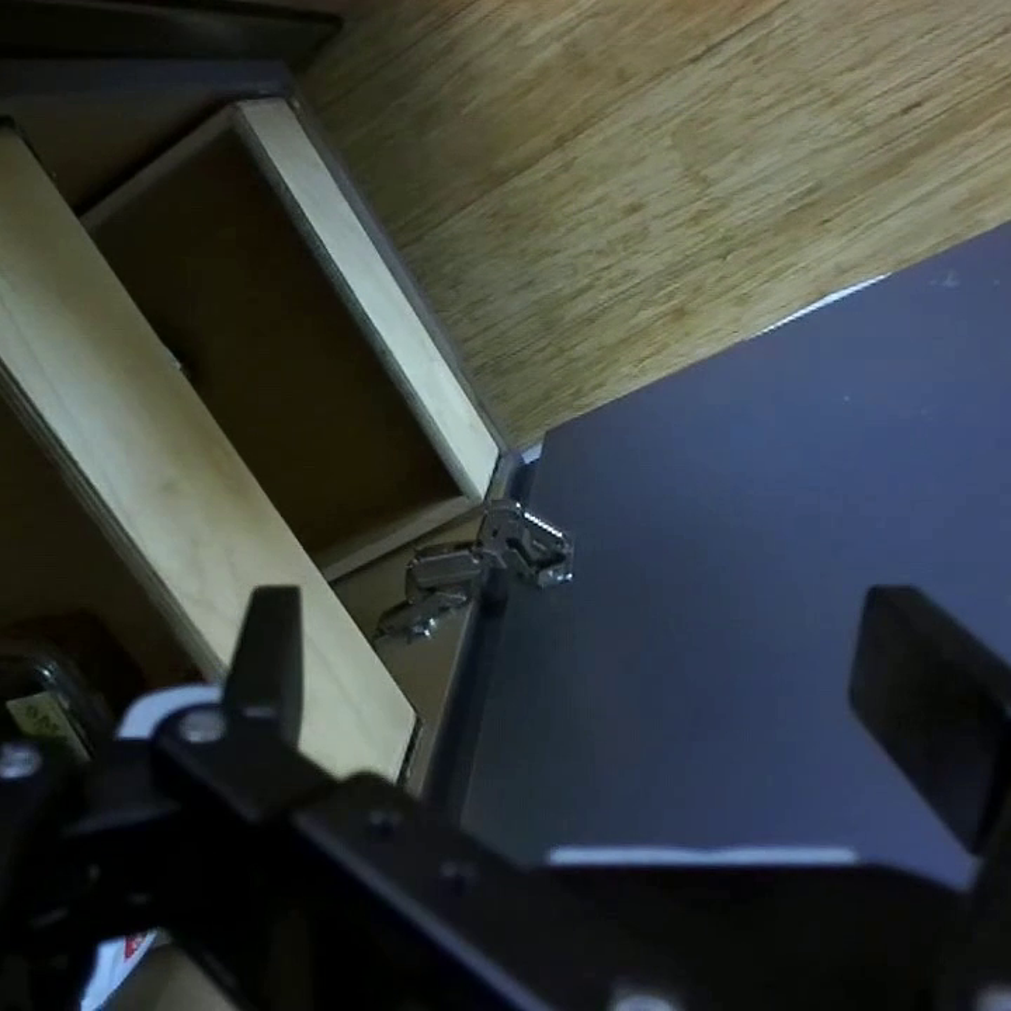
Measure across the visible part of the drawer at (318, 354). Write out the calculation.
True span ~ 32.8 cm
Edge pixels: (175, 147), (437, 527)
Span in pixels = sqrt((437 - 175)**2 + (527 - 147)**2) = 462 px
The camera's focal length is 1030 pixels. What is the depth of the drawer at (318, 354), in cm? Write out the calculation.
Distance = focal length * true span / span in pixels = 1030 * 32.8 / 462 = 73.1 cm
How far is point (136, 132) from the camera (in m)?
0.63
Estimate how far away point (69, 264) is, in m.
0.42
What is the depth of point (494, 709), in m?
0.51
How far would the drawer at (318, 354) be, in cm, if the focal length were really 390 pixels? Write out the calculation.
Distance = focal length * true span / span in pixels = 390 * 32.8 / 462 = 27.7 cm
